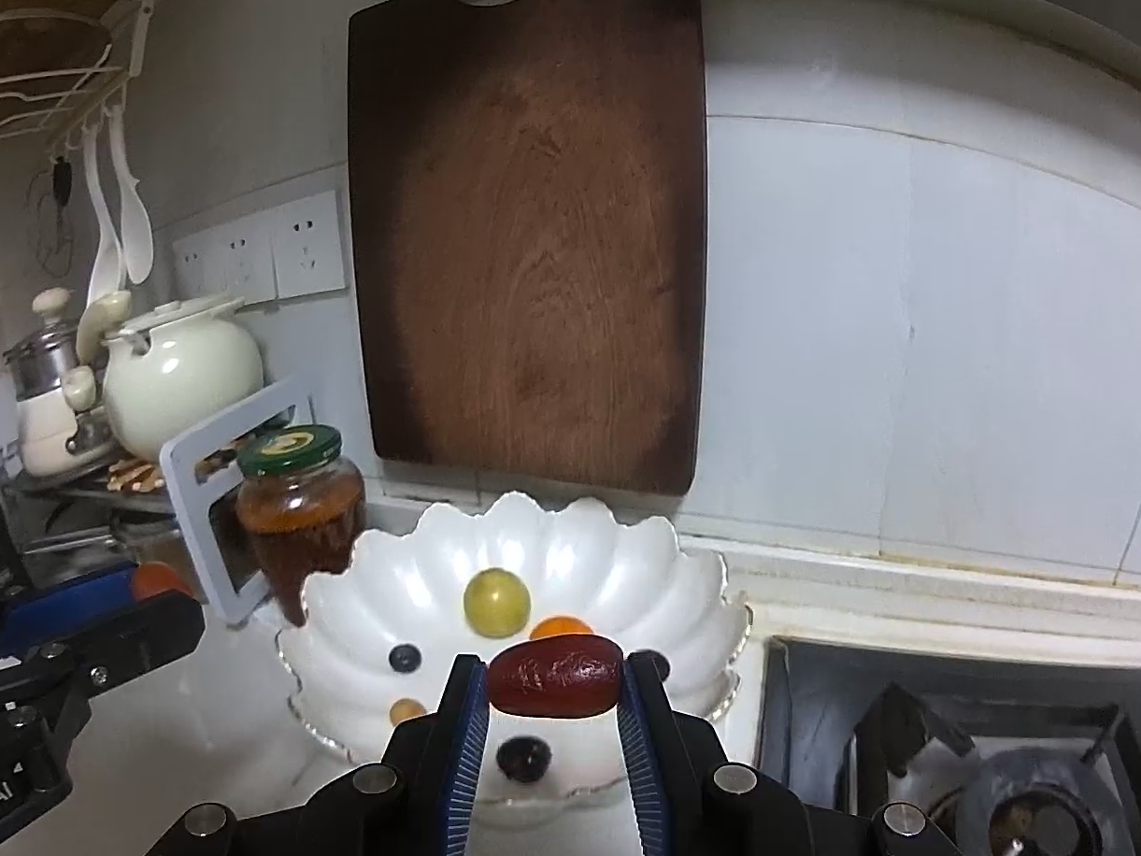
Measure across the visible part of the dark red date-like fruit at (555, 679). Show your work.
Physical size ≈ 1.8 cm
Edge pixels: (555, 636), (555, 717)
Apparent size = 717 - 636 = 81 px
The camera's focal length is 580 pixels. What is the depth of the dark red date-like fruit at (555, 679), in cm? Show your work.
Distance = focal length · physical size / apparent size = 580 · 1.8 / 81 = 12.9 cm
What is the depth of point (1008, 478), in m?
0.33
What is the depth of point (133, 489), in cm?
38.8
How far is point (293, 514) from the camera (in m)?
0.38
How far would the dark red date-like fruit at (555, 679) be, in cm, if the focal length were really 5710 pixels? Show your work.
Distance = focal length · physical size / apparent size = 5710 · 1.8 / 81 = 126.9 cm
